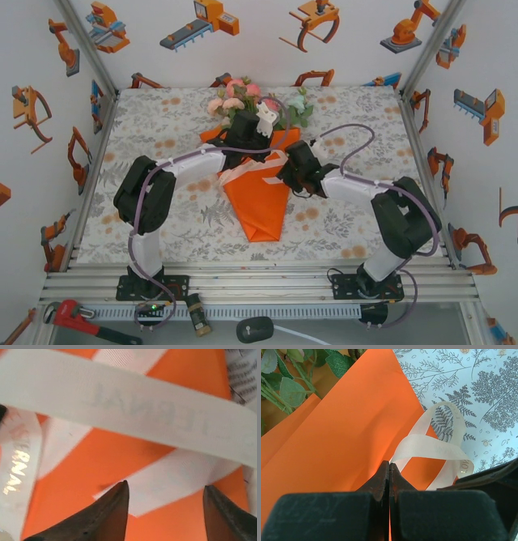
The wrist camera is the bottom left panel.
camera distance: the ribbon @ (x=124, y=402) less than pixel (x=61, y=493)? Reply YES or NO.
YES

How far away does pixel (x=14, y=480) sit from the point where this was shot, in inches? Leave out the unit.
8.7

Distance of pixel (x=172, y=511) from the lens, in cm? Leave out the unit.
17.0

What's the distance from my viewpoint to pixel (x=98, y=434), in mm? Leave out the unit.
180

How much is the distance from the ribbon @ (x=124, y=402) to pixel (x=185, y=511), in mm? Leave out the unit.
83

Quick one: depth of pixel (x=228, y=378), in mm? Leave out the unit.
147

